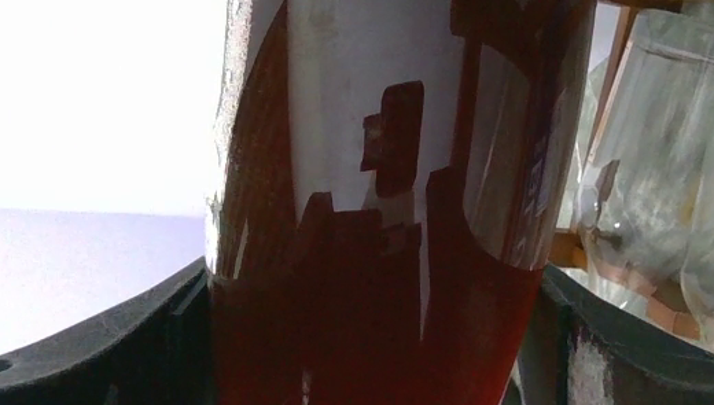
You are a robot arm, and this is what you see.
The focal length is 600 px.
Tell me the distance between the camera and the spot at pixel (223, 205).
10.3 centimeters
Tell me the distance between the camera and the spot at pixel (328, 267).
9.4 centimeters
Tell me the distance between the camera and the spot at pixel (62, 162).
85.0 centimeters
